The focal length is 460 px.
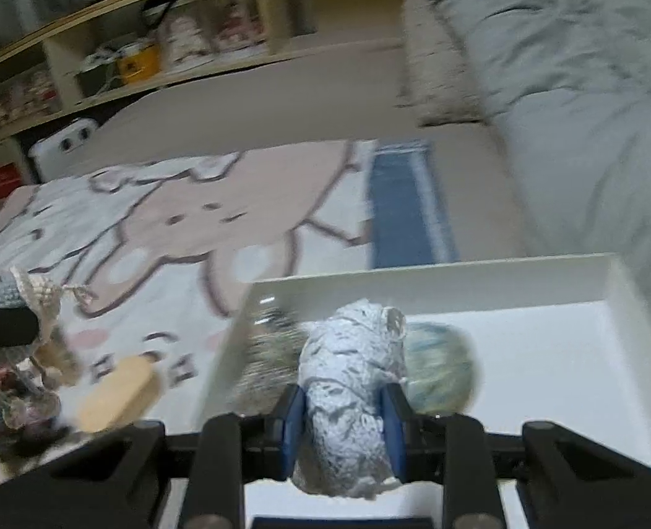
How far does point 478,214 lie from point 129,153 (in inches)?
26.99

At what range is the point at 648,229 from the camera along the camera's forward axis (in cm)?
31.2

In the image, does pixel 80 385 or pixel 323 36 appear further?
pixel 323 36

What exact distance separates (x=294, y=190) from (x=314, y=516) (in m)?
0.423

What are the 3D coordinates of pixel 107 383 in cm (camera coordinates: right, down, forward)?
(-19.8, 10.6, 37.5)

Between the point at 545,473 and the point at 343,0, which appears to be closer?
the point at 545,473

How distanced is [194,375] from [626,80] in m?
0.603

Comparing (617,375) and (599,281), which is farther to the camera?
(599,281)

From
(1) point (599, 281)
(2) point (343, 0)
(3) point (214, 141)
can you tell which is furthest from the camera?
(2) point (343, 0)

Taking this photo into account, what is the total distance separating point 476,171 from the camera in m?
0.612

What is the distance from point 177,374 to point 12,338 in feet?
0.767

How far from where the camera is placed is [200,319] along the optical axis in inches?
17.58

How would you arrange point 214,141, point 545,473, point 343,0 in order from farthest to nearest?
point 343,0 → point 214,141 → point 545,473

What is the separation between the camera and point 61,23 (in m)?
1.075

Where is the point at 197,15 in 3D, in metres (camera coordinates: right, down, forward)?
(-0.379, -0.726, 1.163)

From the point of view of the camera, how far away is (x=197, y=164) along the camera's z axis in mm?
712

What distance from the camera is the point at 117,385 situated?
14.60 inches

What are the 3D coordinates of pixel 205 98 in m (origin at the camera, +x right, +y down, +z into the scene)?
(-0.291, -0.400, 1.030)

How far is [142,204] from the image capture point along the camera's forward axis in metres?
0.656

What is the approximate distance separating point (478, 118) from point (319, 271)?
46.5 centimetres

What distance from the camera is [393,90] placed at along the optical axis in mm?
891

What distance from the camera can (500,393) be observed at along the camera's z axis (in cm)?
31.0

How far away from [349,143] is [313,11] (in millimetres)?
861
